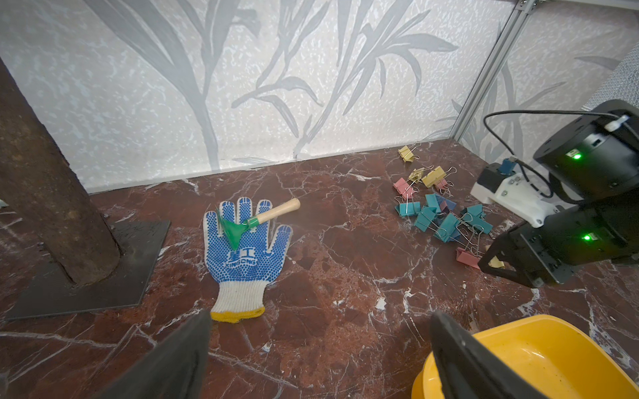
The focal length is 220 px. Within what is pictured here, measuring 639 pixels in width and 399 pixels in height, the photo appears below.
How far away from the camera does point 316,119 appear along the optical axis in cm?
57.4

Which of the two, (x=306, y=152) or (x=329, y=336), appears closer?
(x=329, y=336)

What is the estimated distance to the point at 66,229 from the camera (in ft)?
0.829

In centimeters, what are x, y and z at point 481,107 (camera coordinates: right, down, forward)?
(54.0, -27.9, 74.1)

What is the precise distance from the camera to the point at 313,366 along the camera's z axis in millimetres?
276

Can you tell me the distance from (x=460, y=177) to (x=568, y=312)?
0.340 metres

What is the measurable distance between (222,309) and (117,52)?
1.340 ft

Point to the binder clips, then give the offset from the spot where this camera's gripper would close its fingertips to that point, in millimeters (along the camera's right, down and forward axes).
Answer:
[449, 219], offset (258, -10, 345)

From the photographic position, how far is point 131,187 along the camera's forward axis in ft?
1.475

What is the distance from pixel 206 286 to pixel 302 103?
412 millimetres

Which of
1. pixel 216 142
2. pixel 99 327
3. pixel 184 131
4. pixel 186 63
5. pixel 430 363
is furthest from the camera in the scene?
pixel 216 142

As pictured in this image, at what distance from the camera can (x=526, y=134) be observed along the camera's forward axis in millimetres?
649

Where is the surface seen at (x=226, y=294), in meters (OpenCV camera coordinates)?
(-0.129, 0.128, 0.317)

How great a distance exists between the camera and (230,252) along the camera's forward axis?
367 millimetres

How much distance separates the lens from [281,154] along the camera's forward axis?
0.593 m

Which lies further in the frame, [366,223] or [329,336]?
[366,223]

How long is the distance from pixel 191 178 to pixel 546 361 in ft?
2.163

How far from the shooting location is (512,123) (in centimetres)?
67.5
